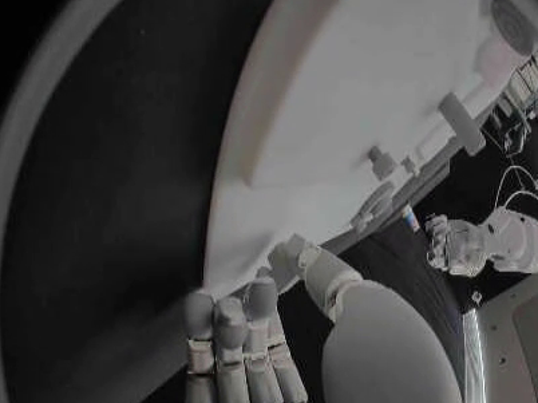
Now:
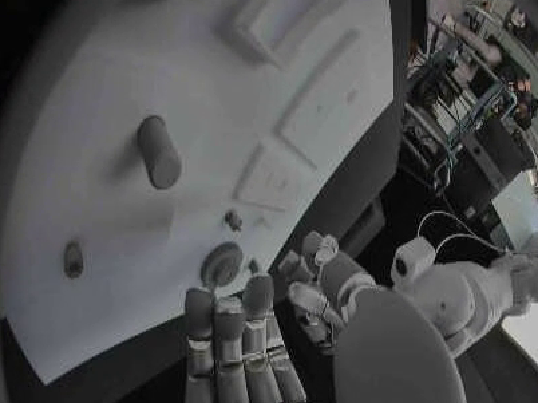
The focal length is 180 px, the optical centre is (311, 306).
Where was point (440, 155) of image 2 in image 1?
[515, 119]
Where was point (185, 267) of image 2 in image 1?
[364, 194]
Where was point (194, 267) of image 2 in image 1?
[366, 196]
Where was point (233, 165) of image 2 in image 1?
[431, 127]
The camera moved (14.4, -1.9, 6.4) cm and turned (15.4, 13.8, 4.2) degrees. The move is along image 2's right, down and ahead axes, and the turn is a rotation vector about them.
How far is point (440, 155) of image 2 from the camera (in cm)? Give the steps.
In image 1: (515, 119)
Lens distortion: too large to triangulate
Depth by eye ≈ 72.0 cm
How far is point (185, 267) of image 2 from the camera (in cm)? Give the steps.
In image 1: (364, 194)
Lens distortion: too large to triangulate
Depth by eye ≈ 16.6 cm
